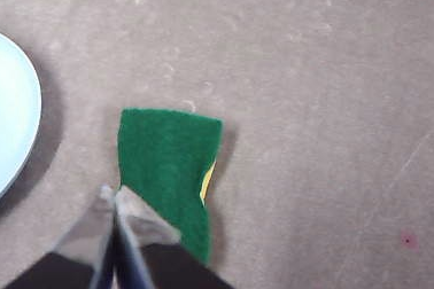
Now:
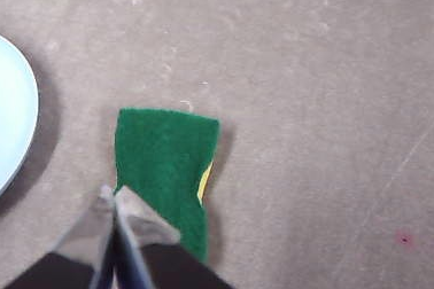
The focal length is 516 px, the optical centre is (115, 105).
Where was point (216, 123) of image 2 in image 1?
[218, 123]
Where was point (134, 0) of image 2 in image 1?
[137, 0]
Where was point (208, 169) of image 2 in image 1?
[211, 169]
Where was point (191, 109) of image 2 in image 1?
[193, 109]
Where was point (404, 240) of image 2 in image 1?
[407, 241]
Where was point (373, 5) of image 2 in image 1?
[376, 5]
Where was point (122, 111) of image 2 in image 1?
[125, 111]
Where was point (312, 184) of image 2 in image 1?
[315, 184]
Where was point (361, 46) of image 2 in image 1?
[363, 47]
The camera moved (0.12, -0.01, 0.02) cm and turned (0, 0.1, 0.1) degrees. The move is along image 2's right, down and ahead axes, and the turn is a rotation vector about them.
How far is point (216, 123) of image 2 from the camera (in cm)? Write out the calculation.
Same point in image 1: (218, 123)
Lens distortion: small
With the camera's turn undone = (218, 123) rotated by (0, -0.1, -0.1) degrees = (217, 123)
Disparity in x = 217 - 216 = 1 px, too small to triangulate
Estimated depth ~ 33.1 cm
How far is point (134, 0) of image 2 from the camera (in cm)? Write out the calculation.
Same point in image 1: (137, 0)
Lens distortion: small
With the camera's turn undone = (137, 0) rotated by (0, -0.1, -0.1) degrees = (136, 0)
Disparity in x = 136 - 134 = 2 px, too small to triangulate
Estimated depth ~ 45.0 cm
